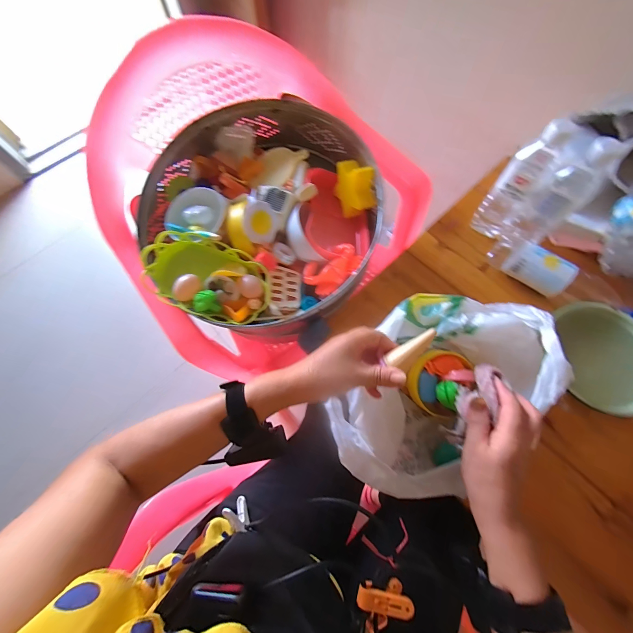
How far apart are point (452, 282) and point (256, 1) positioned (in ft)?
3.143

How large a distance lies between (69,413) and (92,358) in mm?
262

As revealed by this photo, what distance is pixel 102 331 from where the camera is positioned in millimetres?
1411

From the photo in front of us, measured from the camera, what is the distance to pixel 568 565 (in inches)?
16.52

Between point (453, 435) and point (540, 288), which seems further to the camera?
point (540, 288)

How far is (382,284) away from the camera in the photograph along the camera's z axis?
564 millimetres

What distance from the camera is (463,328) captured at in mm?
389

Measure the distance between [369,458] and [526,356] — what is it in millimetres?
257

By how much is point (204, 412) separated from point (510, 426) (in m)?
0.334

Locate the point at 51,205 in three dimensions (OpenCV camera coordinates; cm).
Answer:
(-108.6, -45.4, 122.2)

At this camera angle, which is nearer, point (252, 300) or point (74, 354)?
point (252, 300)

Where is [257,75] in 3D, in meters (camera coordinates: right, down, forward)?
(-0.113, -0.458, 0.568)

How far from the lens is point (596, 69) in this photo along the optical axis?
66.3 cm

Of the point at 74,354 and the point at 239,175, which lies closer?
the point at 239,175

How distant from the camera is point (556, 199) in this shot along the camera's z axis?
0.456 m

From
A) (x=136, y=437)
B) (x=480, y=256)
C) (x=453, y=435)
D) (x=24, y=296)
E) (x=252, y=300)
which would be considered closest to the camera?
(x=136, y=437)

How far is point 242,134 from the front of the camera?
565mm

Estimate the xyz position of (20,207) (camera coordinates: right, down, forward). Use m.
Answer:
(-1.262, -0.466, 1.273)

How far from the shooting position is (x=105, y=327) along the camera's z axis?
4.646 feet

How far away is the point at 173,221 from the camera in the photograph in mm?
515

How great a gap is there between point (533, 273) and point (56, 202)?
5.425 feet

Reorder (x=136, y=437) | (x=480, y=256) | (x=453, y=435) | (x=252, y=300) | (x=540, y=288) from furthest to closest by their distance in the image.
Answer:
(x=480, y=256) > (x=540, y=288) > (x=252, y=300) > (x=453, y=435) > (x=136, y=437)

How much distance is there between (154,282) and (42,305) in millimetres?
1233
